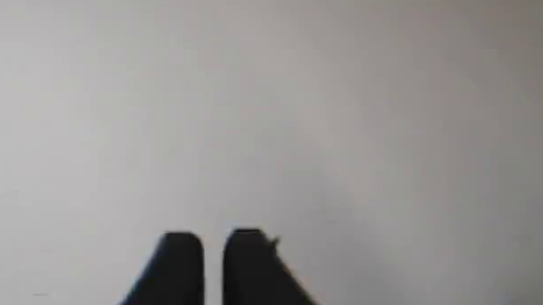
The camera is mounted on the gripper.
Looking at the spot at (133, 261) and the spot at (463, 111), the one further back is the spot at (463, 111).
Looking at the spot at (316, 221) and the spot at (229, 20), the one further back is the spot at (229, 20).
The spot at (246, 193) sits 37.7 cm from the camera.
